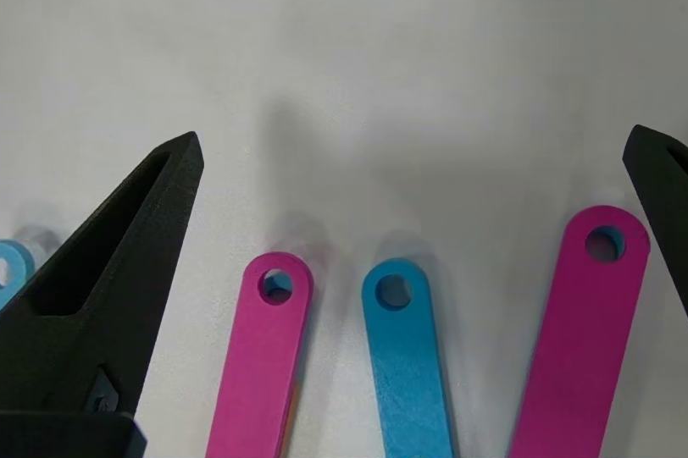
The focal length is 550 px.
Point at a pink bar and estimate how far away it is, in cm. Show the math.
Pixel: (594, 285)
Endpoints: (540, 328), (624, 349)
Size in pixels = sqrt((624 - 540)**2 + (349 - 328)**2) = 87 px
True size ~ 2.1 cm
Depth = focal length * true size / size in pixels = 550 * 2.1 / 87 = 13.3 cm
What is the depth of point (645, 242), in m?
0.14
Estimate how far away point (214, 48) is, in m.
0.17
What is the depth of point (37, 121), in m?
0.18
